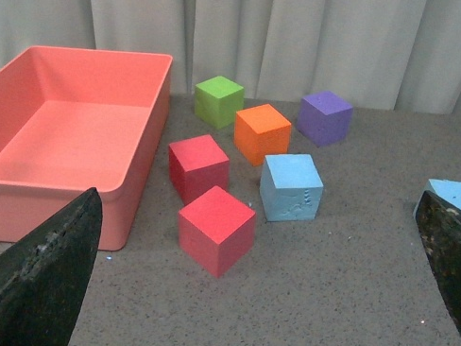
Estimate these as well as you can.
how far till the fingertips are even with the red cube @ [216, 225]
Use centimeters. 20.3
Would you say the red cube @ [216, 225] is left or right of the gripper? left
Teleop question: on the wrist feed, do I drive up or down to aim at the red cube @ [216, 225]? down
